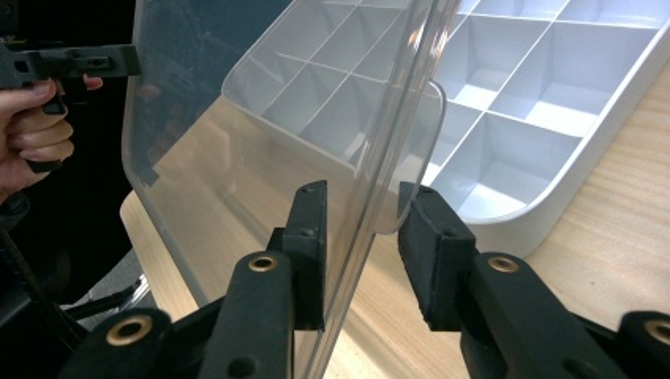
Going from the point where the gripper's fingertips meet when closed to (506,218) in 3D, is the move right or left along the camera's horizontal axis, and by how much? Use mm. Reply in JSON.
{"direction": "right", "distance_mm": 67}

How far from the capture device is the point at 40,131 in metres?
0.282

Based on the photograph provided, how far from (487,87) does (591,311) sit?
7.23 inches

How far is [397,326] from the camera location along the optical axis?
0.741 feet

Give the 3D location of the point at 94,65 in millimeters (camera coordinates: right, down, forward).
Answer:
(-190, -98, 269)

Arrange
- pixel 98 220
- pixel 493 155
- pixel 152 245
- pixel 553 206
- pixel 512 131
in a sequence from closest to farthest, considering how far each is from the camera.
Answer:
pixel 553 206
pixel 512 131
pixel 493 155
pixel 152 245
pixel 98 220

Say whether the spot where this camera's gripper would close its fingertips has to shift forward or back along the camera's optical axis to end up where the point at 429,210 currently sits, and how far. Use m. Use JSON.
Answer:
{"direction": "back", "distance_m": 0.027}

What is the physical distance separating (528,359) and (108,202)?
4.237 feet

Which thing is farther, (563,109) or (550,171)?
(563,109)

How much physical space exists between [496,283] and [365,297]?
19.1 centimetres

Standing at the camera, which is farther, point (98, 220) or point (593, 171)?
point (98, 220)

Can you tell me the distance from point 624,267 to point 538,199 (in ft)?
0.289

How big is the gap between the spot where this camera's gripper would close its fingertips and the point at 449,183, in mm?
123

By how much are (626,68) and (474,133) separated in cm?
10.4

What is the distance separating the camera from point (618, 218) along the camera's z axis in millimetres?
198

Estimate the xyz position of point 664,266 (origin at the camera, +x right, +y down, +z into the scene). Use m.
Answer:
(0.173, 0.040, 0.179)

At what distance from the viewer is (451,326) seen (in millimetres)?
78

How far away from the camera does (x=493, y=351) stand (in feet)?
0.208

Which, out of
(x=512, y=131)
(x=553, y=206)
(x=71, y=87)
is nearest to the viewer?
(x=553, y=206)

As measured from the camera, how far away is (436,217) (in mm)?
82

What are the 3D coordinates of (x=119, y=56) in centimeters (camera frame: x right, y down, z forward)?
(-17.8, -11.0, 28.2)

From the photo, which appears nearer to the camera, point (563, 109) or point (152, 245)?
point (563, 109)

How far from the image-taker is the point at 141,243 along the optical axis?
406mm

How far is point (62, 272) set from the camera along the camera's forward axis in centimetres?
35.8

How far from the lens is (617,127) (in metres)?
0.208

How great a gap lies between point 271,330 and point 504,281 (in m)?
0.044

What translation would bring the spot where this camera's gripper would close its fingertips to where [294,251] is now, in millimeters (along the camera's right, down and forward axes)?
(-17, 7, -38)
